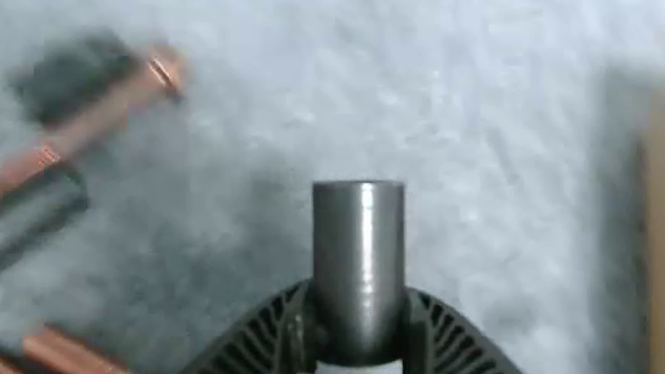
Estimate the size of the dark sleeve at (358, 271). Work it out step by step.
Physical size ≈ 3.6 cm
Edge pixels: (358, 181), (358, 366)
Size in pixels = 366 - 181 = 185 px
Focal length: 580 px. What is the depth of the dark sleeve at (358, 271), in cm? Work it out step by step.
Distance from the camera = focal length * physical size / size in pixels = 580 * 3.6 / 185 = 11.3 cm
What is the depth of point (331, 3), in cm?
22.5
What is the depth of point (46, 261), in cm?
16.1
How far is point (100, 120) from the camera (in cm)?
17.8
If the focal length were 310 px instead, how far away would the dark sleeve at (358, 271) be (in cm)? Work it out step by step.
Distance from the camera = focal length * physical size / size in pixels = 310 * 3.6 / 185 = 6.0 cm
